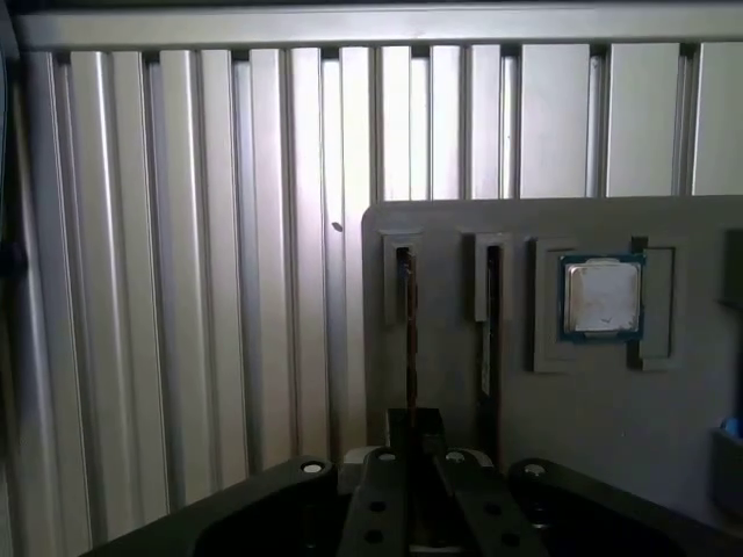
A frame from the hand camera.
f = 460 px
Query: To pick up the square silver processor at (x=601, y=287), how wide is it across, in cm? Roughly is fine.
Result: About 3 centimeters.
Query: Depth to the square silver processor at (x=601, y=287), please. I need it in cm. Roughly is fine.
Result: About 19 centimeters.
